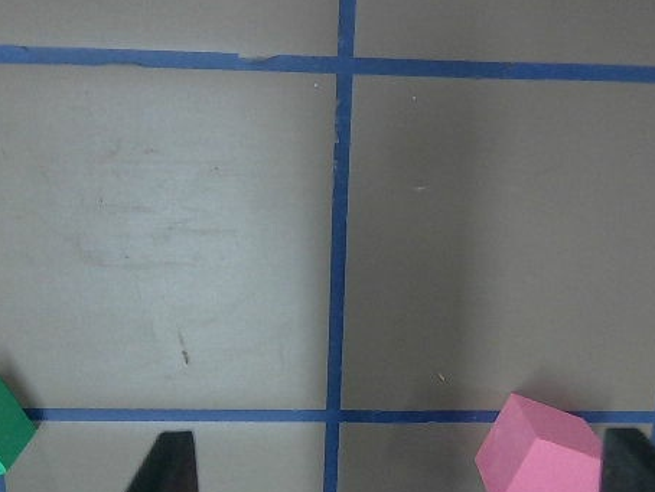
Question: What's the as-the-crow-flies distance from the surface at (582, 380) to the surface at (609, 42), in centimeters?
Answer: 22.7 centimeters

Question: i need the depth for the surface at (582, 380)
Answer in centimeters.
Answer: 47.0 centimeters

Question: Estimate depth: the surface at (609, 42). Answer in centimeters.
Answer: 41.1 centimeters

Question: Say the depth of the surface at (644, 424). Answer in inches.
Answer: 18.9 inches

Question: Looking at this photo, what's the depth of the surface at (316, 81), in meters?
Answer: 0.415 meters

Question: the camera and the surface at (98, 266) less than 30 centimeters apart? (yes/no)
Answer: no

